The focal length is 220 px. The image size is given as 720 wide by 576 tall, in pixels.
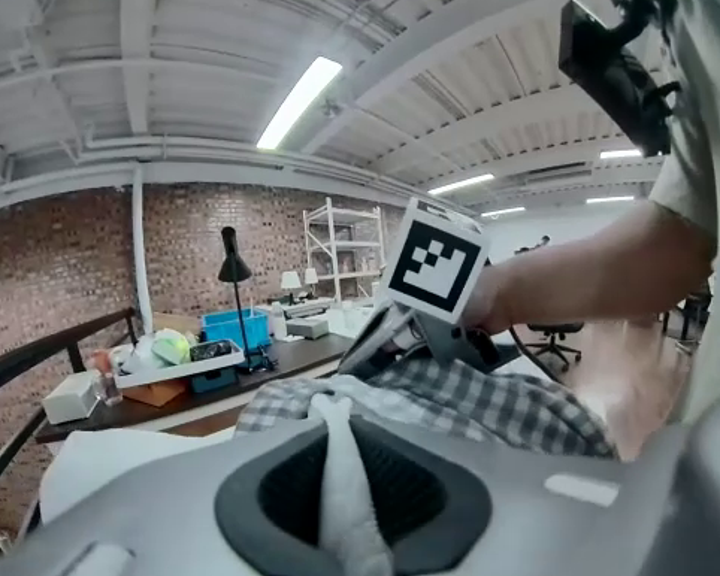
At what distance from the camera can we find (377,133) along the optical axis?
2.915m

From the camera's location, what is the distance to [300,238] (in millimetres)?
3207

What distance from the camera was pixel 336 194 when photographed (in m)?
3.647

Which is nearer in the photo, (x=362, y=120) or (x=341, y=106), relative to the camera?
(x=341, y=106)

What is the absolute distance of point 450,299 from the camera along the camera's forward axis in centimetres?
16.2

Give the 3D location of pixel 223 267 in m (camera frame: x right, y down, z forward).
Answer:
(-0.518, -0.084, 0.773)

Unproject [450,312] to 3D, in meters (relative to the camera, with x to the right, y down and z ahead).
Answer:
(0.067, 0.018, 0.164)

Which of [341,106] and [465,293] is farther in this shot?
[341,106]

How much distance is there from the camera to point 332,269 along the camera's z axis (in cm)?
344.7

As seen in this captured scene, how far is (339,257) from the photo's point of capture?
3651mm

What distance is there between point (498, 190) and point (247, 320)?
18.711 ft

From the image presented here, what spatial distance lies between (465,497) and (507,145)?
15.530ft

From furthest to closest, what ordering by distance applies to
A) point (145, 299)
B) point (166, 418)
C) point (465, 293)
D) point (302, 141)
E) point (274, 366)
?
point (302, 141) → point (145, 299) → point (274, 366) → point (166, 418) → point (465, 293)

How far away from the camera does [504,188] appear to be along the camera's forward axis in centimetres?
454.1

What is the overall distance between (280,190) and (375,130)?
1.571 meters

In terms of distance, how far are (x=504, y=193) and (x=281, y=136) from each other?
5038 millimetres

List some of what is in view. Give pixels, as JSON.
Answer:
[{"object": "pillowcase", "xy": [496, 391]}]

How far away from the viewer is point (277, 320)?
1091mm
